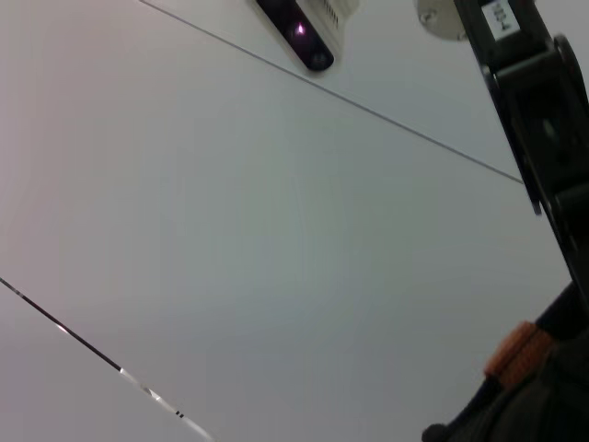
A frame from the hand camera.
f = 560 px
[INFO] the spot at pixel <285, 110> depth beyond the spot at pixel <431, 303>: 3.6 inches.
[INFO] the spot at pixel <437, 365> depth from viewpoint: 19.5 inches.
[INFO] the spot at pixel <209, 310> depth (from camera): 21.1 inches.
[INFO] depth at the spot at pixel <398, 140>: 22.9 inches.
